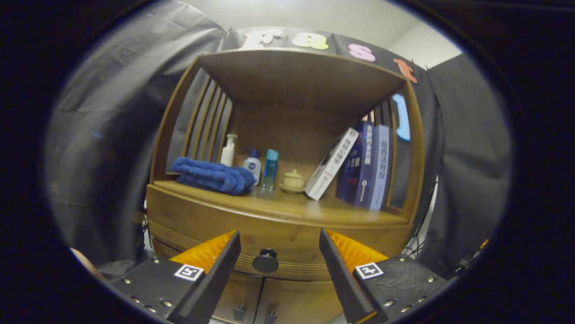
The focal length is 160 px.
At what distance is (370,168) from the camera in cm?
38.3

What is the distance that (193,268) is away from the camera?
5.9 centimetres

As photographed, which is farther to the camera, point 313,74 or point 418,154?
point 313,74

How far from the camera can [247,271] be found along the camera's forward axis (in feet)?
0.641

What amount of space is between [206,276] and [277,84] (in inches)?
21.15

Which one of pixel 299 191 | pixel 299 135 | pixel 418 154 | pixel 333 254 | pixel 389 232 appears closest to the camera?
pixel 333 254

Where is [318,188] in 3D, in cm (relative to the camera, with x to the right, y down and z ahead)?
(8.4, 7.8, 41.2)

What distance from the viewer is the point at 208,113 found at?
0.453 meters

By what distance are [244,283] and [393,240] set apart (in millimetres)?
289

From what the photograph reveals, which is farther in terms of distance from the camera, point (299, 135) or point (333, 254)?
point (299, 135)

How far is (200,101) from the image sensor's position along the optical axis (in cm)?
37.1

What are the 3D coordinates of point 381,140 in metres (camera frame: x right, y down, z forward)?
(0.249, -0.070, 0.370)

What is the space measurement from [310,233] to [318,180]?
0.702 ft

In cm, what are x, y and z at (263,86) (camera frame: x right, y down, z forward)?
(-7.8, -29.1, 47.6)

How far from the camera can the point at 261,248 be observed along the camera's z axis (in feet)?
0.709

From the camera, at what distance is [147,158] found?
540 millimetres

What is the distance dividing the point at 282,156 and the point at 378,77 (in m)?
0.460

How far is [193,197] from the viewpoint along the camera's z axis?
243 mm

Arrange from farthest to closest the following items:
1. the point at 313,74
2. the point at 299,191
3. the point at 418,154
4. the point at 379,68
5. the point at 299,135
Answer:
the point at 299,135
the point at 299,191
the point at 313,74
the point at 379,68
the point at 418,154

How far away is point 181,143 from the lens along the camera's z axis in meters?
0.632

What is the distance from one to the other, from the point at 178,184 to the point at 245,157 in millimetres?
340

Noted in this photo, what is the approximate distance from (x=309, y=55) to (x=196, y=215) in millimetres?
451

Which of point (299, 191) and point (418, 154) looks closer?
point (418, 154)
